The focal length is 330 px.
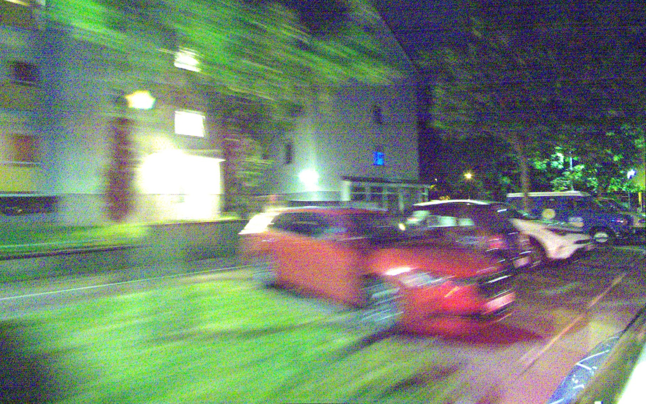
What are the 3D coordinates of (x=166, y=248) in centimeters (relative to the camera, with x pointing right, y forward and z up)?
(-412, 901, -132)

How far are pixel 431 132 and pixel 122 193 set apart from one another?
25343 millimetres

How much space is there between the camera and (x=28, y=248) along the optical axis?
293 inches

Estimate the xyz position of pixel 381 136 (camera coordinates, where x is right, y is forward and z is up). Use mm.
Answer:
(4218, 22527, 4027)

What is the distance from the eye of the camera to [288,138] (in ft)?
67.6

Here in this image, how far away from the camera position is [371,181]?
20.9 meters

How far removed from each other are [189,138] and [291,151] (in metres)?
7.69

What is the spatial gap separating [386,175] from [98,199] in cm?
1664

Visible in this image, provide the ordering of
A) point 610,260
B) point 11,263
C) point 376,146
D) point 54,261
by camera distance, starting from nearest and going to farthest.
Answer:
point 11,263, point 54,261, point 610,260, point 376,146

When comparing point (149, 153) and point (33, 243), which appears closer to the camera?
point (33, 243)

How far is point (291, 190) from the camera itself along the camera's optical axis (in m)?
20.3

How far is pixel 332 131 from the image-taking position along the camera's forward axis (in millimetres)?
19636

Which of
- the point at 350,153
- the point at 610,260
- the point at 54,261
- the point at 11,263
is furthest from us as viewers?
the point at 350,153

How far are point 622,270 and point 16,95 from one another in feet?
60.1

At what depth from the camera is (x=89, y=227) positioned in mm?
10177

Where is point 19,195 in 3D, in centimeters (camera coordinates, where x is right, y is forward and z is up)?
(-1027, 1146, 8)

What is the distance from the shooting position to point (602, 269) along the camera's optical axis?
7.53m

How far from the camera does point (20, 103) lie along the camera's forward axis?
1156 cm

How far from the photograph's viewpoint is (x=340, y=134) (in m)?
20.0

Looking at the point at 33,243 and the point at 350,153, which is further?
the point at 350,153

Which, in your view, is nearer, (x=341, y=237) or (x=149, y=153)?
(x=341, y=237)

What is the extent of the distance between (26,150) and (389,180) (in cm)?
1835

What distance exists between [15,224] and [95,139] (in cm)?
352
